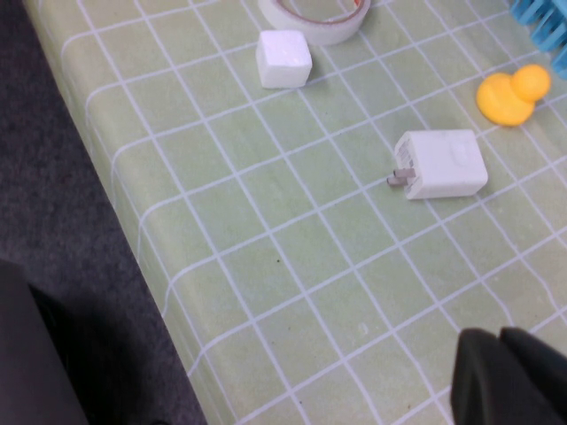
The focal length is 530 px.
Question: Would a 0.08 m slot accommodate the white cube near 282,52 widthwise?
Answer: yep

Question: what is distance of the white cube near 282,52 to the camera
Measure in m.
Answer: 0.381

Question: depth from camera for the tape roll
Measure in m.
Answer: 0.418

